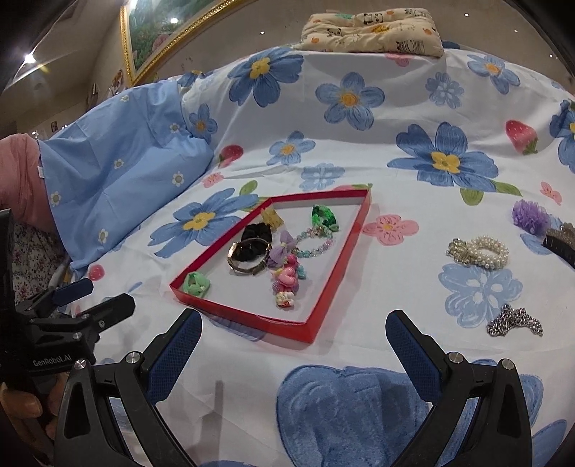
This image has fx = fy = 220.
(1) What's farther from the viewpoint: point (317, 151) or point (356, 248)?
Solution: point (317, 151)
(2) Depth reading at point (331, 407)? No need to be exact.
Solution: approximately 11cm
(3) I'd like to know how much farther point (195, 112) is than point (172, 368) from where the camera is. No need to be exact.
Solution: approximately 63cm
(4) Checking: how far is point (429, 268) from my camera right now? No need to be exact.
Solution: approximately 22cm
